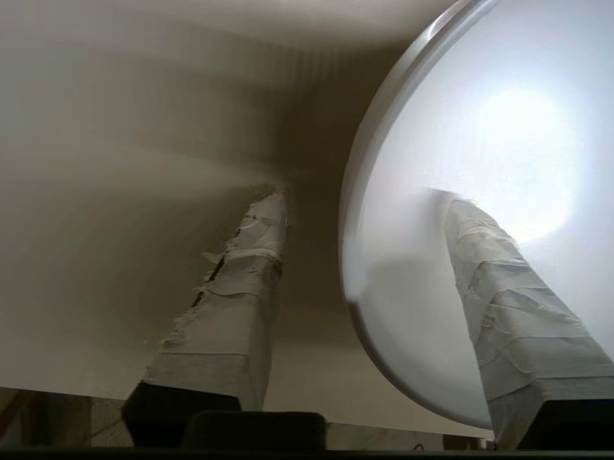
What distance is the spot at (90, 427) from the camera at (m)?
Approx. 1.44 metres
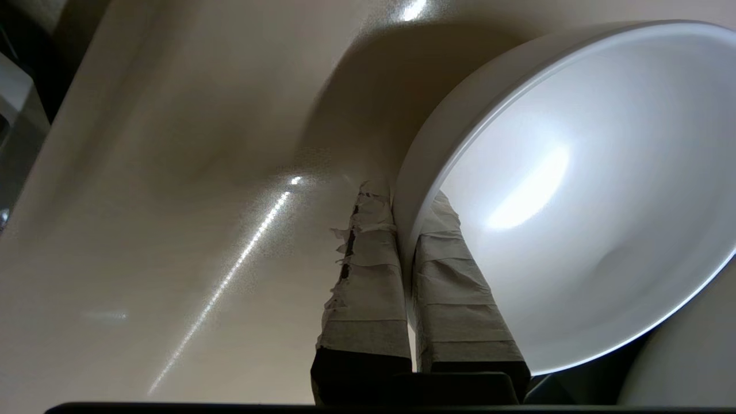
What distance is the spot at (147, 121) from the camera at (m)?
Approx. 0.13 metres
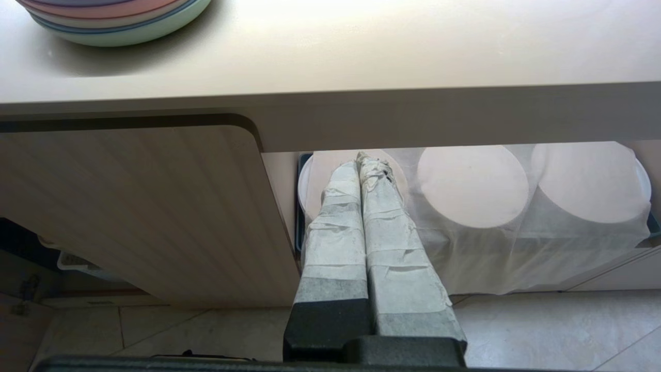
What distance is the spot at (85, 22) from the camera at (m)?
Approx. 0.30 metres
